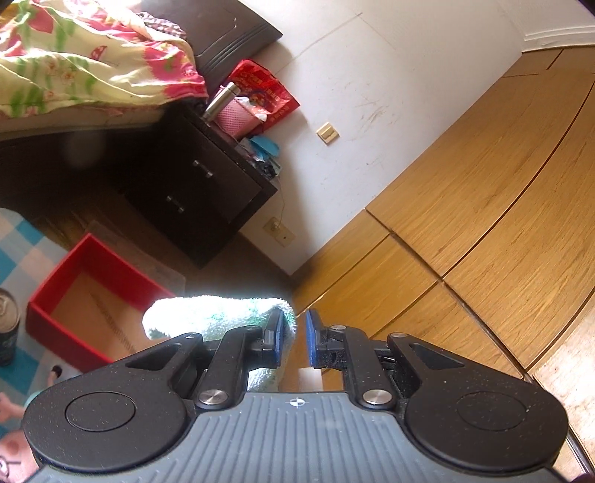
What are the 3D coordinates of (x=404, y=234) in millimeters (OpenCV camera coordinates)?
(416, -64, 1011)

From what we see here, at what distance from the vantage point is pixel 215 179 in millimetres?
1014

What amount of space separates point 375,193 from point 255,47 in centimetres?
100.3

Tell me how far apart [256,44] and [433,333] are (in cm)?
138.5

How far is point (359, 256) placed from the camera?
3.871 feet

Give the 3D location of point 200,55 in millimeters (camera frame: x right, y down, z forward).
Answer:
(-448, -922, 1017)

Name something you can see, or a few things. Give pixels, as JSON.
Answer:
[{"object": "red box", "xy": [55, 294]}, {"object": "white-green towel", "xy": [208, 316]}]

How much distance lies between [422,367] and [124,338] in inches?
17.24

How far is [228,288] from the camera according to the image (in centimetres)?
124.6

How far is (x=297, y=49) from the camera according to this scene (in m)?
1.16

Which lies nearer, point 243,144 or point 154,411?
point 154,411

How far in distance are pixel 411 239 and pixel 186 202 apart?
88.2 centimetres

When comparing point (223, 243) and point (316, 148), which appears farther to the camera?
point (316, 148)

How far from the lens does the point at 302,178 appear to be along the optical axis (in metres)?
1.43

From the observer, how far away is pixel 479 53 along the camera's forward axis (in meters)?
1.14

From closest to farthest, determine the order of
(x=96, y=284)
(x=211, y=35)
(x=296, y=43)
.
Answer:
1. (x=96, y=284)
2. (x=211, y=35)
3. (x=296, y=43)

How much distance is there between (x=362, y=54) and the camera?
118.3cm

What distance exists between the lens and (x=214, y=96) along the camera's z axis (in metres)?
1.04
